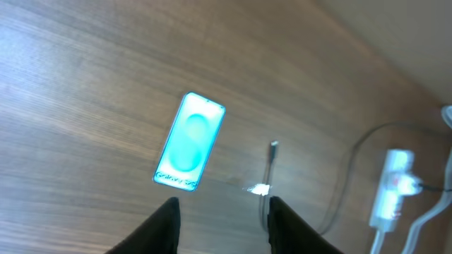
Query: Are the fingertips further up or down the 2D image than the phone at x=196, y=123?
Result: down
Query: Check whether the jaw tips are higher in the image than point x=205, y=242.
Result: yes
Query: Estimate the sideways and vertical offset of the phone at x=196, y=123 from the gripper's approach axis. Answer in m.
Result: 0.047 left, 0.080 down
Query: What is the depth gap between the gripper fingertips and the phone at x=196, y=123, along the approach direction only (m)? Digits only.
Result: 0.254
